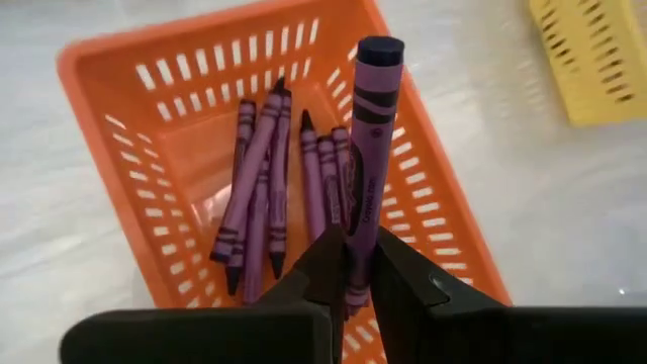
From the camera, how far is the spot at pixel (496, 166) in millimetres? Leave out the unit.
205

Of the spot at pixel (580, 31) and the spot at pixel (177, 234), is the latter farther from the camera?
Nope.

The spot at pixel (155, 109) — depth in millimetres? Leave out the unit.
141

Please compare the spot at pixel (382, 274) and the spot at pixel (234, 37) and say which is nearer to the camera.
spot at pixel (382, 274)

